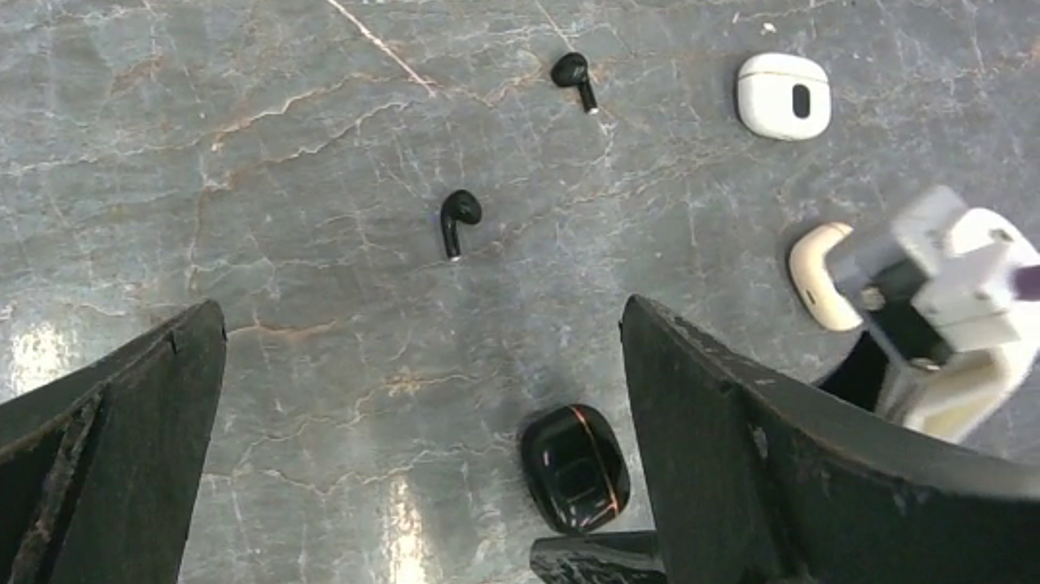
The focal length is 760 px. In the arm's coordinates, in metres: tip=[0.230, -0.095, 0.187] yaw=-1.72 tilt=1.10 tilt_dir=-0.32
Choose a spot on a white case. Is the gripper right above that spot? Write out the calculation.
White case: at (783, 95)
Spot straight below the gripper: (293, 349)
Offset right in the picture ~ 0.246 m
Offset up in the picture ~ 0.130 m
Picture right, in the arm's axes = (cos(yaw), sin(yaw)) = (cos(-1.72), sin(-1.72)) = (-0.149, -0.989)
Picture up, in the arm's axes = (-sin(yaw), cos(yaw)) = (0.989, -0.149)
Move = offset right * picture right + offset up * picture up = 0.246 * (-0.149, -0.989) + 0.130 * (0.989, -0.149) = (0.092, -0.263) m
New position = tip + move = (0.230, -0.095) + (0.092, -0.263) = (0.322, -0.358) m
Length of the move = sqrt(0.092**2 + (-0.263)**2) = 0.279 m
Lined up (within 0.02 m)? 0.279 >= 0.02, so no
